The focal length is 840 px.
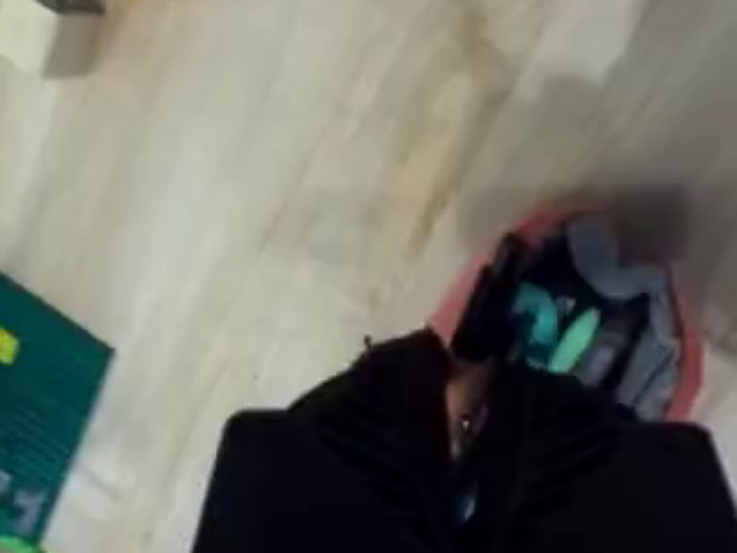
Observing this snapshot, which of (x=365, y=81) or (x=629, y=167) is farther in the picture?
(x=365, y=81)

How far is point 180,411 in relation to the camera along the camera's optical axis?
43.4cm

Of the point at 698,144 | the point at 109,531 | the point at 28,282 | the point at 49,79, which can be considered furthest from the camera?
the point at 109,531

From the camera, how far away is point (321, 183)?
0.366 meters

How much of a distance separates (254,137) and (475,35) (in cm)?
10.8

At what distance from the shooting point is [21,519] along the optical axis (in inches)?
16.56

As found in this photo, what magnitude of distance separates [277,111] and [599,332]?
164 mm

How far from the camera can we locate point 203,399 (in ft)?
1.399

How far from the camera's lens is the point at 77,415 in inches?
18.10

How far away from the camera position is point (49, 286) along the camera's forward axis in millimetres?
444

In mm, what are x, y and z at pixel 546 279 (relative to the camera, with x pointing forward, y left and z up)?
(308, -66, -1)

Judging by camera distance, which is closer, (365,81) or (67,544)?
(365,81)

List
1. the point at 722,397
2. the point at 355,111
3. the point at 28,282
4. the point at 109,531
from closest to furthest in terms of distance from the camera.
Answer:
the point at 722,397, the point at 355,111, the point at 28,282, the point at 109,531

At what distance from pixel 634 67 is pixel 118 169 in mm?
237

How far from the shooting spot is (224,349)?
1.352 ft

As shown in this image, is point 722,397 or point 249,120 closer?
point 722,397

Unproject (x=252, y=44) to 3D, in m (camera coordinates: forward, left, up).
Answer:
(0.361, 0.047, 0.096)

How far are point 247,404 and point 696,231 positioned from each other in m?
0.226

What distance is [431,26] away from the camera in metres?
0.328

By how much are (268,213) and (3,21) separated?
0.429 feet

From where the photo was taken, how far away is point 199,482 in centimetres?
44.4

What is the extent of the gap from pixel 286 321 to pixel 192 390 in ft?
0.227

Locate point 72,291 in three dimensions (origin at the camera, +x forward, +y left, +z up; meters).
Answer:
(0.438, 0.145, -0.008)
